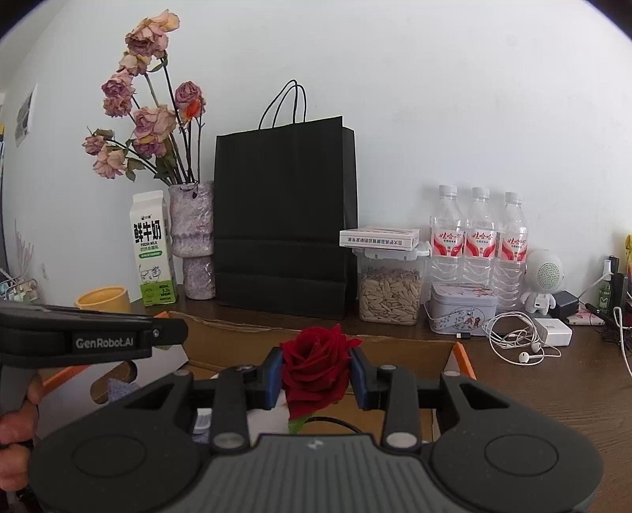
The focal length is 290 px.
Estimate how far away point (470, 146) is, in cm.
44.2
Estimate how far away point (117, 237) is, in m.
0.769
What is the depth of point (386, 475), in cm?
4.5
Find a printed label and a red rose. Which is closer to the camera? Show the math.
Printed label: pixel (479, 241), depth ≈ 44.2 cm
Red rose: pixel (315, 373), depth ≈ 12.8 cm
Depths: 12.8 < 44.2
Closer: red rose
